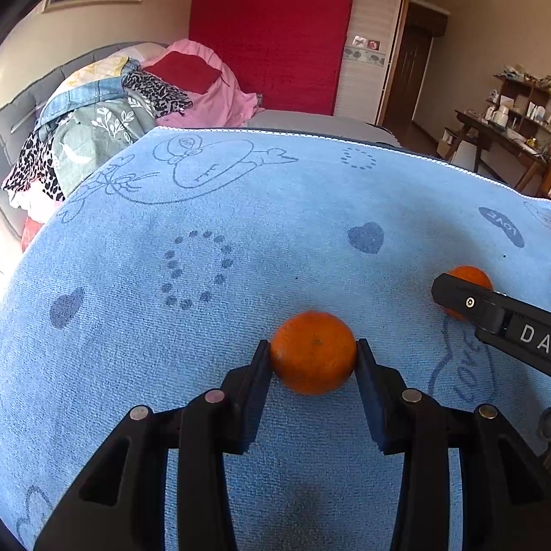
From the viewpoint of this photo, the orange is 104 mm away.
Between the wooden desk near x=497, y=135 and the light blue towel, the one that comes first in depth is the light blue towel.
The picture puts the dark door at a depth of 3766 mm.
